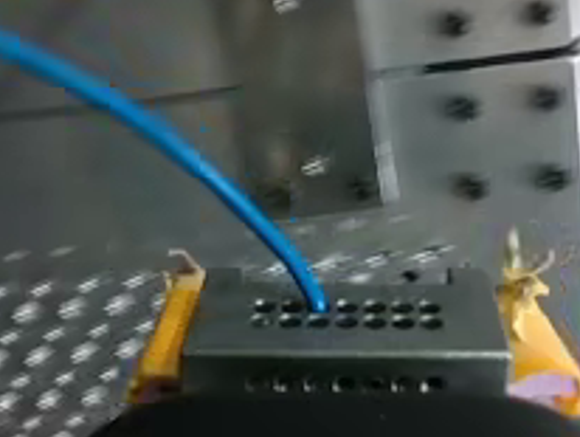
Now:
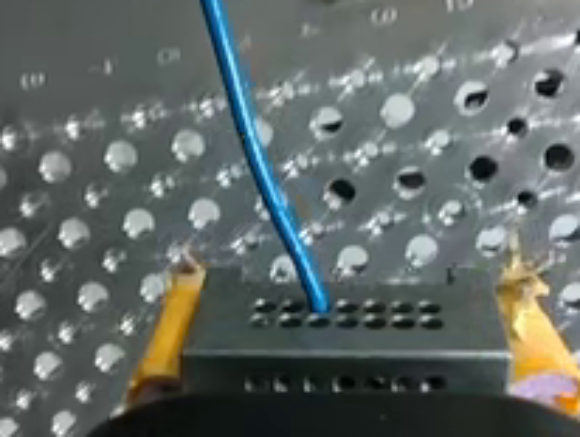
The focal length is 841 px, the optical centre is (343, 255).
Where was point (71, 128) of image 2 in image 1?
[85, 286]
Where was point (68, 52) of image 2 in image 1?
[86, 237]
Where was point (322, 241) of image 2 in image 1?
hidden
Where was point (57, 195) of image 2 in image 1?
[73, 329]
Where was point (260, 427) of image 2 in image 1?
on the gripper
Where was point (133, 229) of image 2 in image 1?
[125, 354]
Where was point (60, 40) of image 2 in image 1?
[81, 229]
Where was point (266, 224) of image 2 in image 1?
hidden
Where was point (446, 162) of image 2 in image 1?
hidden
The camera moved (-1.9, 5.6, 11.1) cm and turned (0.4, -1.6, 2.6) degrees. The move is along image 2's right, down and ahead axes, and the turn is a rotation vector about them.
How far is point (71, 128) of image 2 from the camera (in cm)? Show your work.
Match in image 1: (85, 286)
Lens distortion: small
Without the rotation = (85, 286) rotated by (-0.4, 1.6, -2.6) degrees = (112, 303)
Disparity in y = 303 − 128 = 175 px
Pixels from centre = 303 − 255 = 48 px
Depth = (focal length × move down − pixels from centre × move ahead) ÷ disparity = (841 × 5.6 − 48 × 11.1) ÷ 175 = (4709.6 − 532.8) ÷ 175 = 4176.8 ÷ 175 = 23.9 cm
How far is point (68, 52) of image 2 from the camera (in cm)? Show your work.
Match in image 1: (86, 237)
Lens distortion: small
Without the rotation = (86, 237) rotated by (-0.4, 1.6, -2.6) degrees = (111, 254)
Disparity in y = 254 − 52 = 202 px
Pixels from centre = 254 − 255 = -1 px
Depth = (focal length × move down − pixels from centre × move ahead) ÷ disparity = (841 × 5.6 − (-1) × 11.1) ÷ 202 = (4709.6 − (-11.1)) ÷ 202 = 4720.7 ÷ 202 = 23.4 cm
